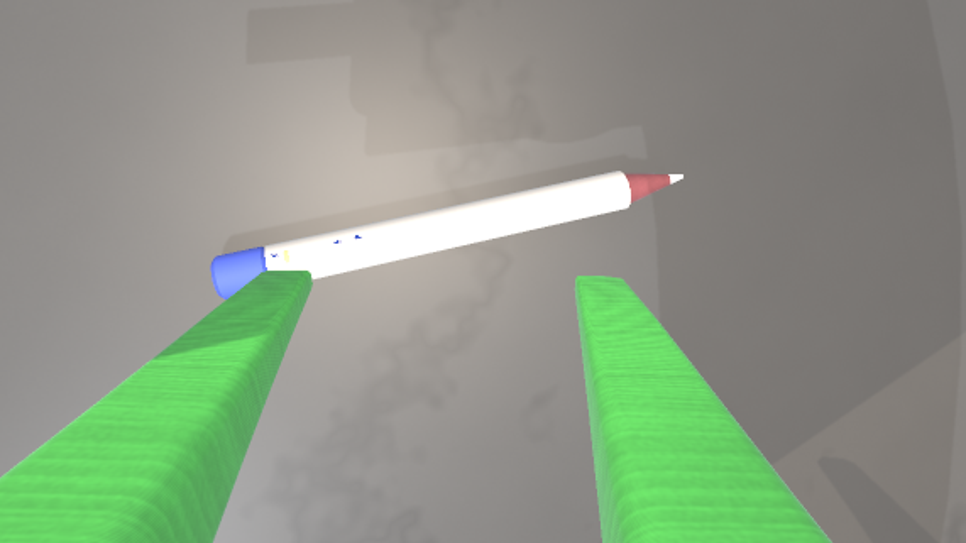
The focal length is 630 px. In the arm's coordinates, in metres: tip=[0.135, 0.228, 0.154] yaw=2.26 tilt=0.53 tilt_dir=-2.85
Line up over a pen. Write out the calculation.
Pen: pixel (437, 229)
Going straight down, the gripper lands at: (413, 246)
Error right in the picture ≈ 0.006 m
Error up in the picture ≈ 0.004 m
Picture right, in the arm's axes = (cos(yaw), sin(yaw)) = (cos(2.26), sin(2.26)) = (-0.636, 0.772)
Picture up, in the arm's axes = (-sin(yaw), cos(yaw)) = (-0.772, -0.636)
Move = error right × picture right + error up × picture up = 0.006 × (-0.636, 0.772) + 0.004 × (-0.772, -0.636) = (-0.007, 0.002) m
Goal = tip + move = (0.135, 0.228) + (-0.007, 0.002) = (0.128, 0.230) m
Distance to move = √((-0.007)² + 0.002²) = 0.007 m
Lined up to begin with (within 0.02 m)? 0.007 < 0.02, so yes
